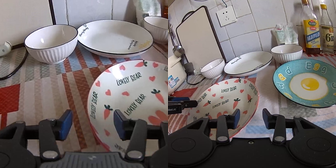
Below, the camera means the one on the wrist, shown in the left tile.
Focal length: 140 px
How distant is the carrot plate at pixel (144, 99) from the surface at (150, 51) (meters)?
Answer: 0.174
How long would a straight line from the surface at (161, 26) to the white oval plate at pixel (114, 38) be (meters)?
Answer: 0.171
Does the surface at (102, 113) or the white oval plate at pixel (114, 38) sit farther from the camera?
Answer: white oval plate at pixel (114, 38)
What depth does the camera see the carrot plate at pixel (144, 99) at (meters)?
Answer: 0.225
distance the surface at (60, 94) and the surface at (94, 151)
[meters]
Answer: 0.117
For this image, determine the depth of the surface at (79, 150). [meters]
Answer: 0.180
Depth reading at the surface at (60, 94) (meters)?
Answer: 0.253
